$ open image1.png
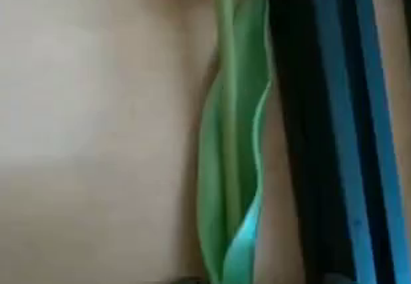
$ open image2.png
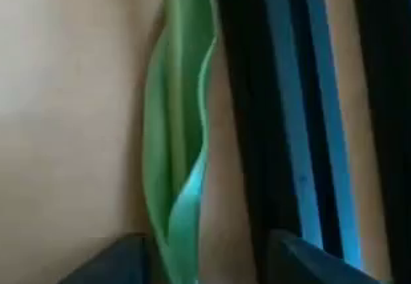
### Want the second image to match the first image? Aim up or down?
up

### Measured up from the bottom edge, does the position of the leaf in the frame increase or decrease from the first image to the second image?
increase

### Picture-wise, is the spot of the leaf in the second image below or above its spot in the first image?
above

